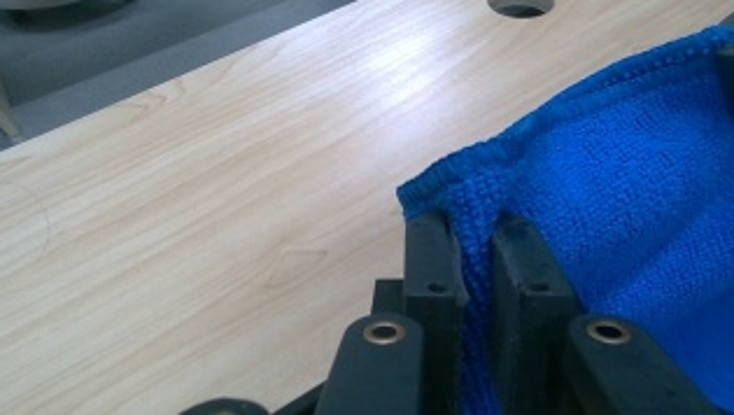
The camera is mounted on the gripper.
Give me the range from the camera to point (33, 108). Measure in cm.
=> 136.4 centimetres
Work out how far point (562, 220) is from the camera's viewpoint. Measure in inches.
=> 4.1 inches
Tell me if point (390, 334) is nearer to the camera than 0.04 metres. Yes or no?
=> No
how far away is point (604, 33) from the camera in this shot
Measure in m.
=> 0.333 metres
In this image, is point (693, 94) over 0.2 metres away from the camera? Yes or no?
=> No
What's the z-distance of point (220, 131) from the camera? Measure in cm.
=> 31.1 centimetres
